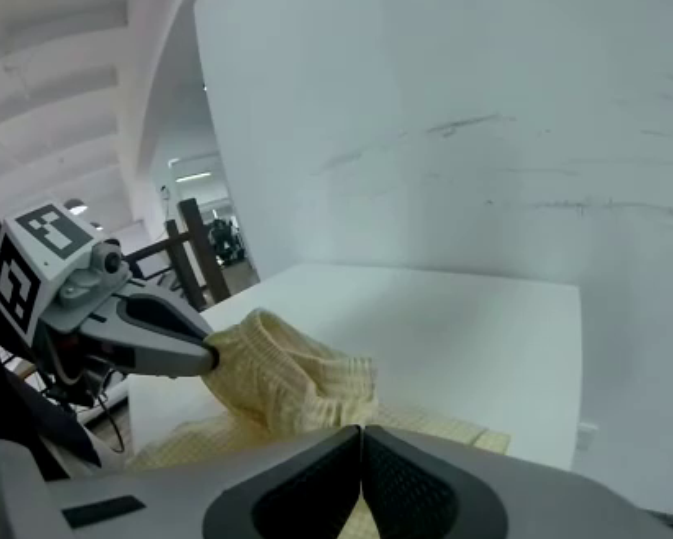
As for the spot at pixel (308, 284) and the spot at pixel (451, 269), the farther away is the spot at pixel (308, 284).
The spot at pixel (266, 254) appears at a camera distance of 1137 mm.
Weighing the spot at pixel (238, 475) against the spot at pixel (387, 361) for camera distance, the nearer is the spot at pixel (238, 475).
